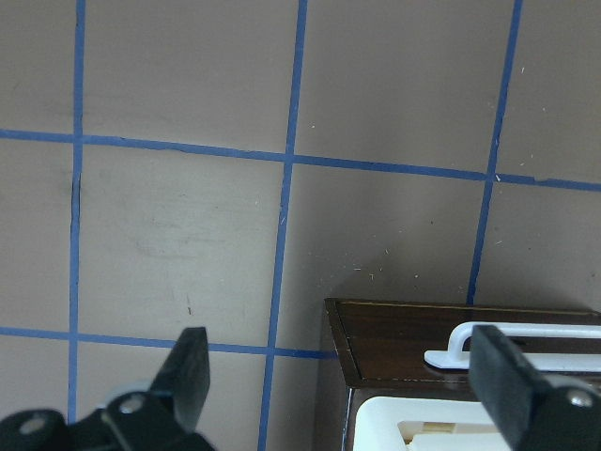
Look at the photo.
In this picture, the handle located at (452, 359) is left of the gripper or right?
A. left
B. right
B.
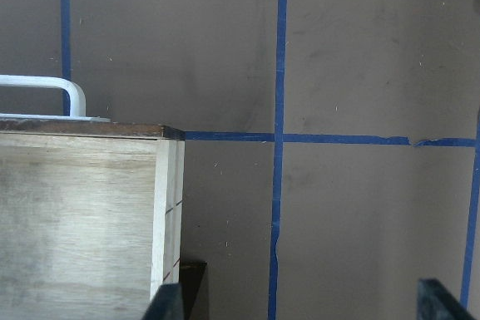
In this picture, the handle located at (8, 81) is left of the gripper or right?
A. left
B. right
A.
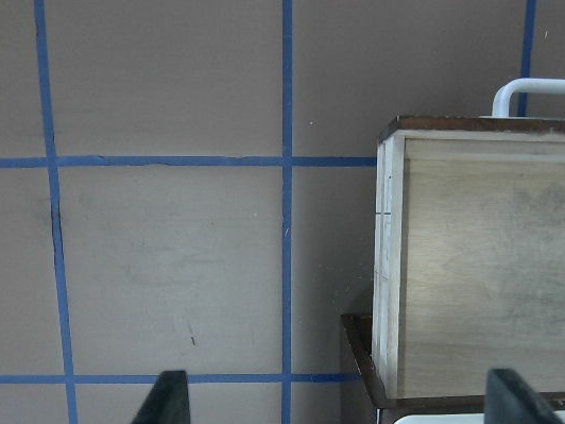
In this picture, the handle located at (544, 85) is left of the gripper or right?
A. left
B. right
B.
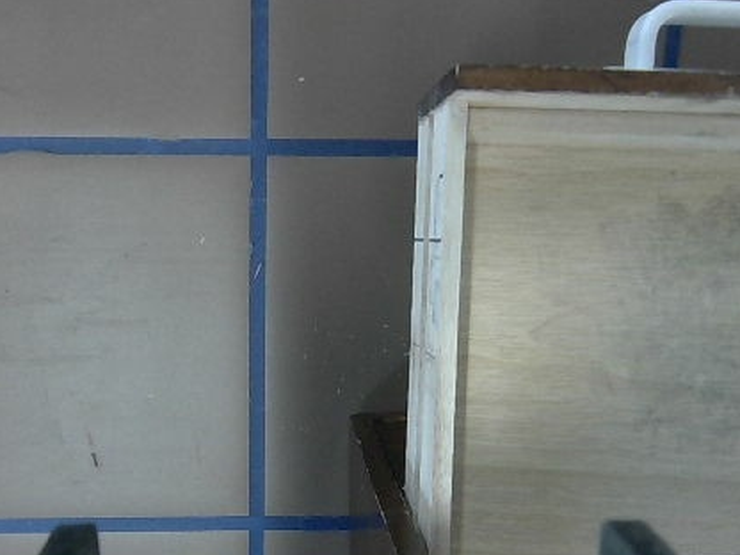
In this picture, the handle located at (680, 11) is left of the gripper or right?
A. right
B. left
A.
